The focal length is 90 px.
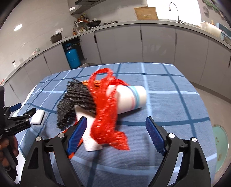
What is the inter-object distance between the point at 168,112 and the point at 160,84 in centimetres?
11.4

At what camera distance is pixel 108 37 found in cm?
115.7

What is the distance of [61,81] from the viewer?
1.350 feet

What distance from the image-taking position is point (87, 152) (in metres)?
0.145

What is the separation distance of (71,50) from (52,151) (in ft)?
6.394

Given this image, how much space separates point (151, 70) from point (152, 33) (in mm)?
813

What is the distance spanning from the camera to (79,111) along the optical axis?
179 mm

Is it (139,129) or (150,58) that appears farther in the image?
(150,58)

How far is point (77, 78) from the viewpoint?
1.276ft

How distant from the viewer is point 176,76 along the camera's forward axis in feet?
0.944

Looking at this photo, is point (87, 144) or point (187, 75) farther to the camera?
point (187, 75)

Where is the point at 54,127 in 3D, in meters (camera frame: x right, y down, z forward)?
(-0.178, 0.095, 0.200)

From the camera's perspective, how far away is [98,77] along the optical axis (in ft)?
1.148

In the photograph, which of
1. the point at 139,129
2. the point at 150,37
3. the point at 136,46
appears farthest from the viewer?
the point at 136,46

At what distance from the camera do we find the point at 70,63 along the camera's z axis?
1.602 metres

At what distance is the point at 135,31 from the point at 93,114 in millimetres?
1135

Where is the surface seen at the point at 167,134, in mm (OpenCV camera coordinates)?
(49, 38, 67)

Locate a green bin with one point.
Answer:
[221,143]
